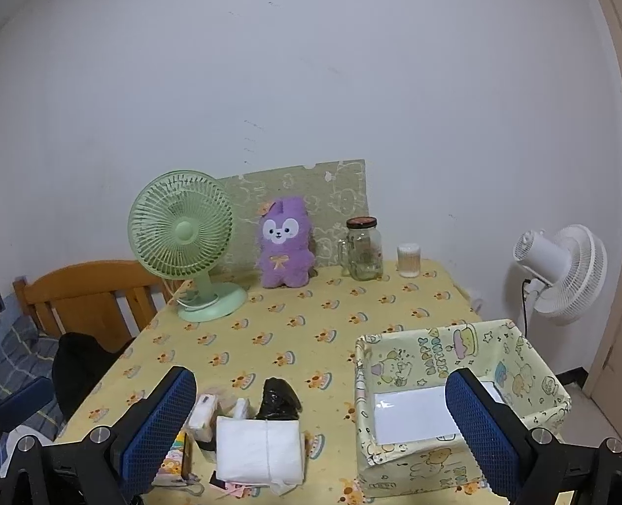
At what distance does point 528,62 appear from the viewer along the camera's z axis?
592 millimetres

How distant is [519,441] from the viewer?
0.182 ft

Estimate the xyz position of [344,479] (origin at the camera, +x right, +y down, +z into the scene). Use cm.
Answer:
(3.2, 22.5, 24.0)

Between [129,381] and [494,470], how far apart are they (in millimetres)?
546

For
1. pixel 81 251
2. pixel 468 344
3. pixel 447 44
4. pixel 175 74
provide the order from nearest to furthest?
pixel 468 344 < pixel 447 44 < pixel 175 74 < pixel 81 251

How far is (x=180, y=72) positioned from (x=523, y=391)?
0.965m

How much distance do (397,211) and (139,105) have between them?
0.785 meters

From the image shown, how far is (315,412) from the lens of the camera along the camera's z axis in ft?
1.122

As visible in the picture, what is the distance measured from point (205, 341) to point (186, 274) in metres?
0.138

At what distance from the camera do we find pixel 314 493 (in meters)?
0.228

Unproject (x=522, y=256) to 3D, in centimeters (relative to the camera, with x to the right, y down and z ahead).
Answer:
(52.9, -0.3, 62.9)

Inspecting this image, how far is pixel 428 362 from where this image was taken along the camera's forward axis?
316 millimetres

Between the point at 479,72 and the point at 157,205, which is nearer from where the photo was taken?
the point at 157,205

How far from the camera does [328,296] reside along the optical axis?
25.50 inches

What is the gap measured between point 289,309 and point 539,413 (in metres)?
0.504

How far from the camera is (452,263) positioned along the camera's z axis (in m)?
0.797

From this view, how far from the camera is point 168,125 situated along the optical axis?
0.717 meters

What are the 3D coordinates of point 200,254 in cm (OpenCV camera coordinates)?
(-21.1, 0.2, 55.8)

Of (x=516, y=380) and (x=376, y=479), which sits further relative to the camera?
(x=516, y=380)

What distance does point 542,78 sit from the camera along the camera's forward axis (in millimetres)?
599

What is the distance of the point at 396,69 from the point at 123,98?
0.759 metres

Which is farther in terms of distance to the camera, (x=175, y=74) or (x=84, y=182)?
(x=84, y=182)

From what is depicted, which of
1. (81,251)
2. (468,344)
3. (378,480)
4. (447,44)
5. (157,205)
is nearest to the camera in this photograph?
(378,480)
